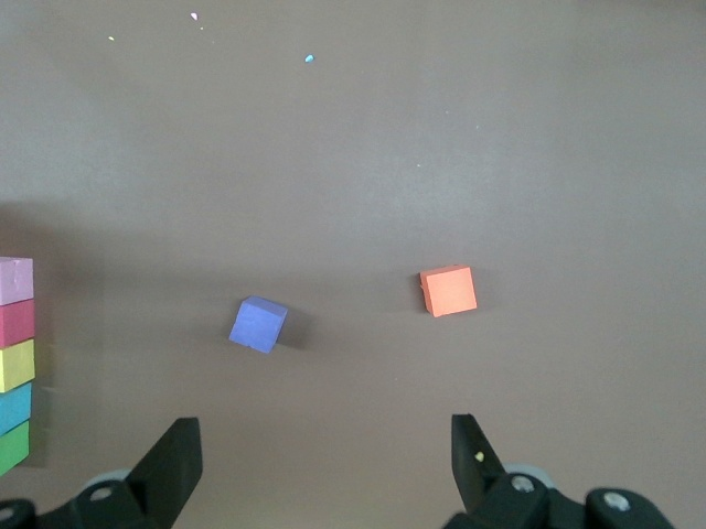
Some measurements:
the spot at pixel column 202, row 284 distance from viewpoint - 65.3 centimeters
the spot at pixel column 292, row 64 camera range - 61.8 centimeters
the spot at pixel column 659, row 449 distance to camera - 67.2 centimeters
